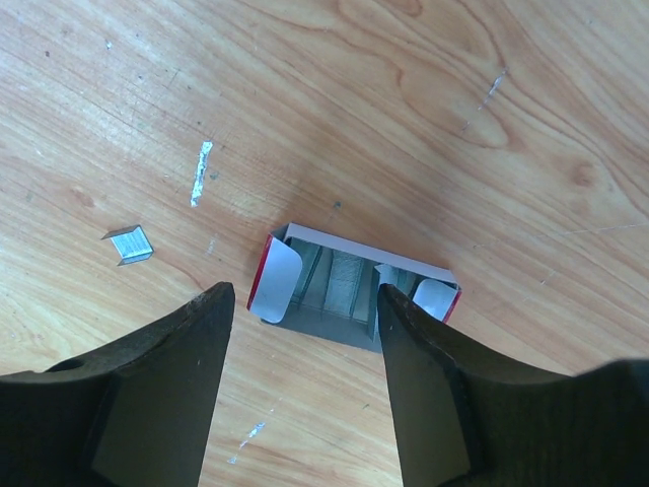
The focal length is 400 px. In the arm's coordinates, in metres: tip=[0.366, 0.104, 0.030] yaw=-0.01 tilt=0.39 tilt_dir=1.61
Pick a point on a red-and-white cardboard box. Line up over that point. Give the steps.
Red-and-white cardboard box: at (318, 279)
Going straight down, the gripper lands at: (305, 277)
Offset right in the image ≈ 0.005 m
Offset up in the image ≈ -0.001 m
Image right, in the arm's axes = (cos(yaw), sin(yaw)) = (cos(-0.01), sin(-0.01)) = (1.000, -0.010)
Image up, in the arm's axes = (-sin(yaw), cos(yaw)) = (0.010, 1.000)
Move = offset right × image right + offset up × image up = 0.005 × (1.000, -0.010) + (-0.001) × (0.010, 1.000) = (0.005, -0.001) m
New position = tip + move = (0.366, 0.104) + (0.005, -0.001) = (0.371, 0.103) m
Length of the move = √(0.005² + (-0.001)²) = 0.005 m
Lined up before the move (within 0.02 m)? 0.005 < 0.02, so yes
